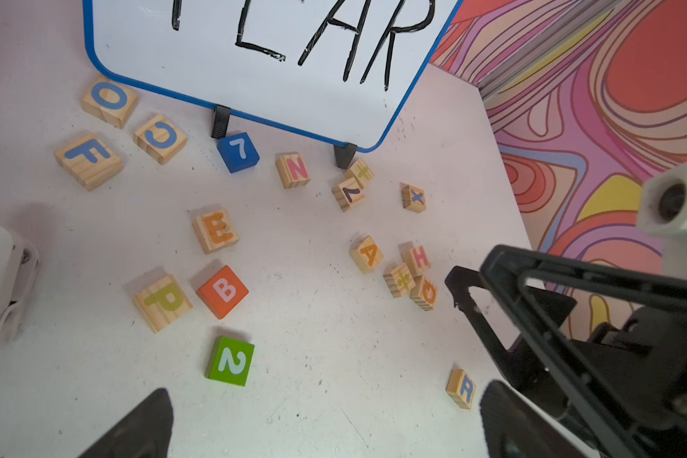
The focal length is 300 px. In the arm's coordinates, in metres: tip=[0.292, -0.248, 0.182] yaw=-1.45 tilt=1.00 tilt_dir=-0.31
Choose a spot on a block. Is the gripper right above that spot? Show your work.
Block: pixel (367, 255)
Where the gripper would land: (195, 386)
Error right in the image: about 0.164 m
Error up in the image: about 0.123 m
Image right, in the arm's axes = (cos(yaw), sin(yaw)) = (cos(-1.45), sin(-1.45)) = (0.121, -0.993)
Image up, in the arm's axes = (-sin(yaw), cos(yaw)) = (0.993, 0.121)
Move = error right * image right + error up * image up = 0.164 * (0.121, -0.993) + 0.123 * (0.993, 0.121) = (0.142, -0.148) m
Goal = tip + move = (0.292, -0.248) + (0.142, -0.148) = (0.434, -0.396) m
Length of the move = sqrt(0.142^2 + (-0.148)^2) = 0.205 m
Lined up (within 0.02 m)? 0.205 >= 0.02, so no
